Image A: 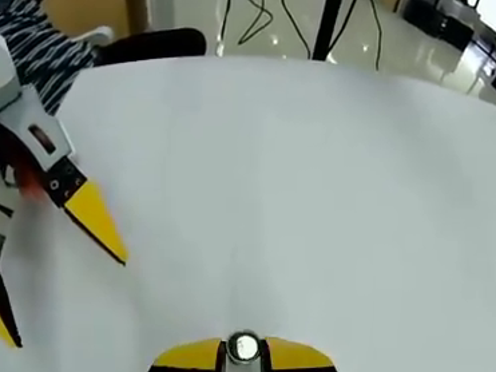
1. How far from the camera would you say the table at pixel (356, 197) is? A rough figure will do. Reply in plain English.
I'd estimate 25 centimeters.
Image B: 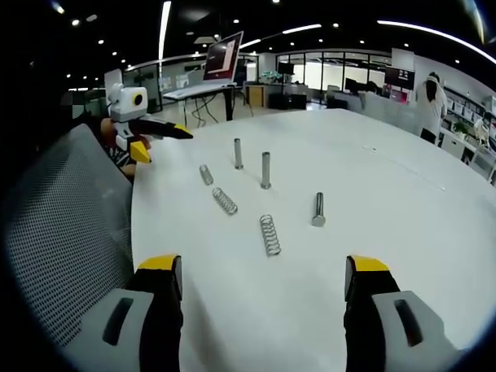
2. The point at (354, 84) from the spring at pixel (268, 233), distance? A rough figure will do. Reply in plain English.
About 421 centimeters.
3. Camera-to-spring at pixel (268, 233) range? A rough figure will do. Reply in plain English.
Close to 20 centimeters.
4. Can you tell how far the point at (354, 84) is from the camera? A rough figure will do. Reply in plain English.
The camera is 283 centimeters from the point at (354, 84).
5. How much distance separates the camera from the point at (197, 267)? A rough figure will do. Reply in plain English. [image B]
16 centimeters or so.
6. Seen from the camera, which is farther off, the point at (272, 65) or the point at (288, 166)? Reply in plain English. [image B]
The point at (272, 65), I'd say.
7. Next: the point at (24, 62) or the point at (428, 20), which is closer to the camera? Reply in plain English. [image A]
The nearer one is the point at (24, 62).
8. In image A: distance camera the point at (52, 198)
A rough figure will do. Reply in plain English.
That's 13 centimeters.
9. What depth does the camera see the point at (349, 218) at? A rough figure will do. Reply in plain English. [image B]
It's about 20 centimeters away.
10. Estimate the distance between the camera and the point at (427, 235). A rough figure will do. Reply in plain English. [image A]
Maybe 23 centimeters.
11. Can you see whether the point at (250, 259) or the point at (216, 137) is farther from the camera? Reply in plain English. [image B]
The point at (216, 137), I'd say.
